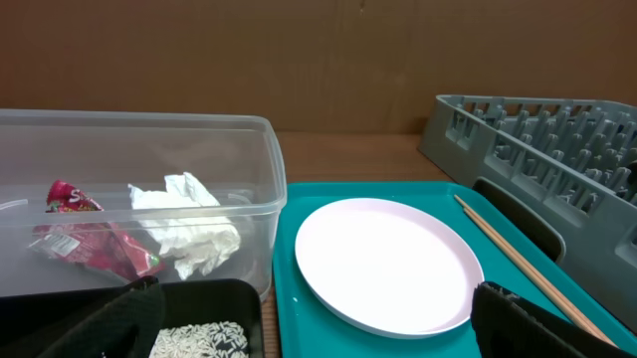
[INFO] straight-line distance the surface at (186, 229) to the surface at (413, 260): 0.23 m
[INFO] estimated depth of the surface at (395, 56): 0.59 m
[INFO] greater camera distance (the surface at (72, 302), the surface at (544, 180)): the surface at (544, 180)
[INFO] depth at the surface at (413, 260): 0.34 m
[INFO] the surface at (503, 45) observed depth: 0.62 m
